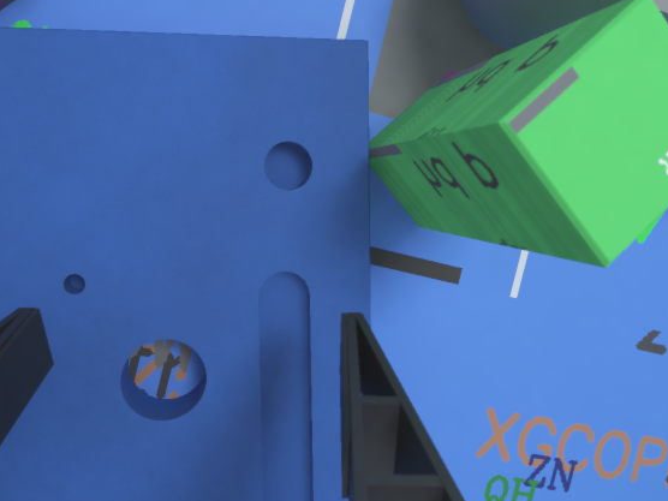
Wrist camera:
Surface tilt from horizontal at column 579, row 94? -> 0 deg.
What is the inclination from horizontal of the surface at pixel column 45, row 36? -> 1 deg.
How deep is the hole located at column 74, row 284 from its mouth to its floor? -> 0.7 cm.
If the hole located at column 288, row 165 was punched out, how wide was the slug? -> 1.2 cm.
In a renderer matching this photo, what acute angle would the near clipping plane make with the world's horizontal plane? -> 14 deg.
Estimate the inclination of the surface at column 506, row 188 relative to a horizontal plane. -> 90 deg.
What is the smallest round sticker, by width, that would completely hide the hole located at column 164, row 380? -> 2.1 cm.
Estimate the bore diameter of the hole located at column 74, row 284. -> 0.5 cm.
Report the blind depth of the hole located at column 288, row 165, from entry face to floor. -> 0.7 cm.
